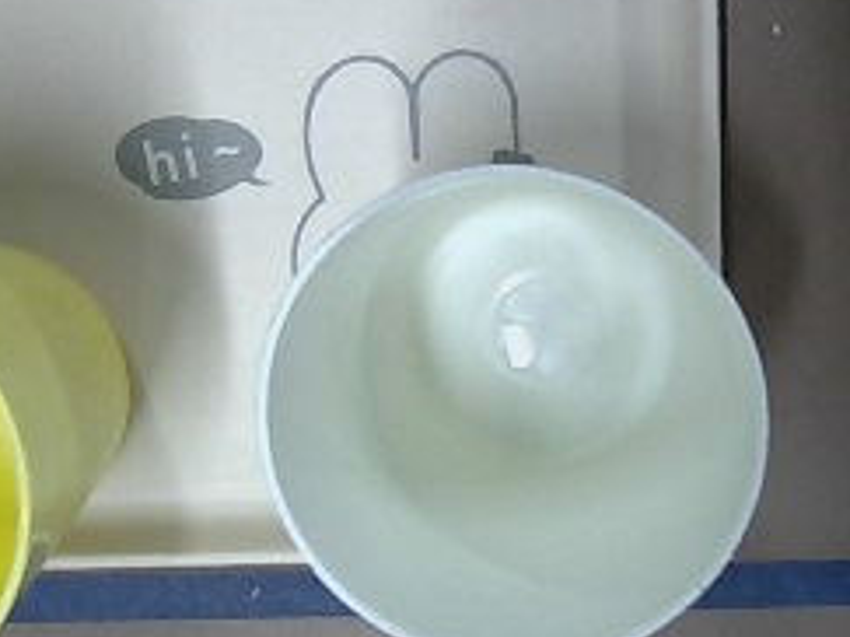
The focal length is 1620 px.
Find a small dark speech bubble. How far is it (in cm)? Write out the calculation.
Position in the image: (183, 159)
Endpoints: (117, 159), (260, 159)
Apparent size = 260 - 117 = 143 px
Actual size ≈ 2.8 cm
Depth = focal length * actual size / apparent size = 1620 * 2.8 / 143 = 31.7 cm
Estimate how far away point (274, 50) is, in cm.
31.2
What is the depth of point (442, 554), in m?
0.28
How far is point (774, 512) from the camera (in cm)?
33.2
